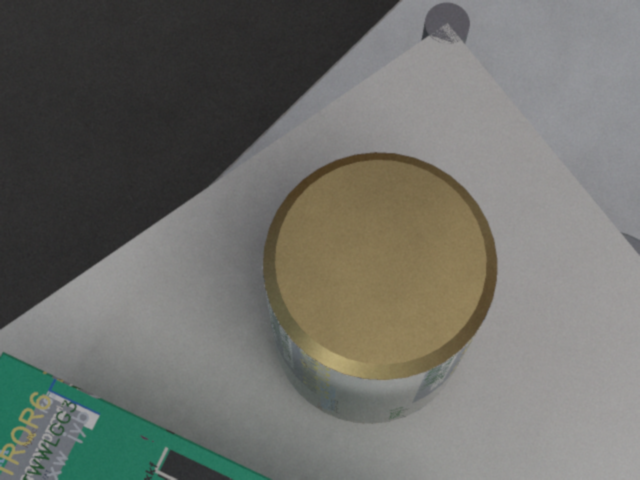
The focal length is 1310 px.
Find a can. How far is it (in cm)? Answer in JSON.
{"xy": [376, 284], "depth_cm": 40.6}
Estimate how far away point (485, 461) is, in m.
0.500
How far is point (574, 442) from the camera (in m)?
0.502
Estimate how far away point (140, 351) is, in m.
0.512
